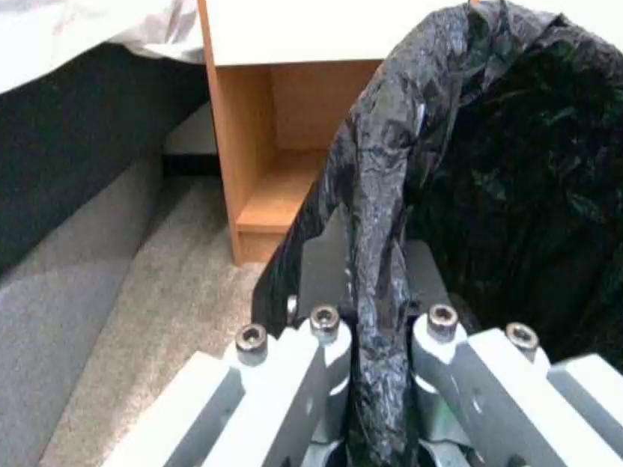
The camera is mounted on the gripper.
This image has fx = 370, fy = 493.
If I'm looking through this camera, how far away is point x=176, y=22, in millimeters?
553

If I'm looking through this camera, how far away is point x=309, y=148, in millimeters?
928

If I'm looking through this camera, how far away is point x=544, y=131, in millimeters?
177

If I'm looking through this camera, how far away is point x=326, y=305, in millimeters?
96

If I'm looking through this camera, how far away is point x=394, y=128, in millimeters?
118

If I'm looking through this camera, how far away is point x=48, y=309, in millimeters?
449

Please determine how far apart point x=48, y=309 and point x=442, y=367 are. In millimeters, please.
504

